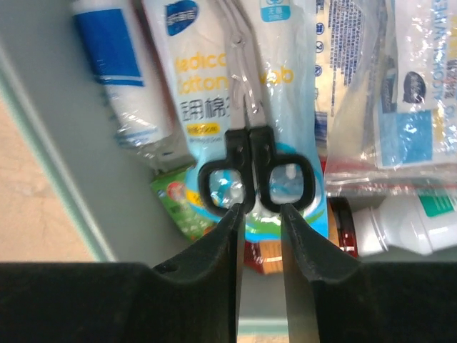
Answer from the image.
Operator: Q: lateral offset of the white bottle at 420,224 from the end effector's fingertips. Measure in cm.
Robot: 8.9cm to the right
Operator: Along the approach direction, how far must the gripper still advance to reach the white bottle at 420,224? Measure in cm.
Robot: Around 0.6cm
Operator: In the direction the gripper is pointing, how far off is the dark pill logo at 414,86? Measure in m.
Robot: Around 0.033m
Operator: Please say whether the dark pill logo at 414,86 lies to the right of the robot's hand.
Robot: Yes
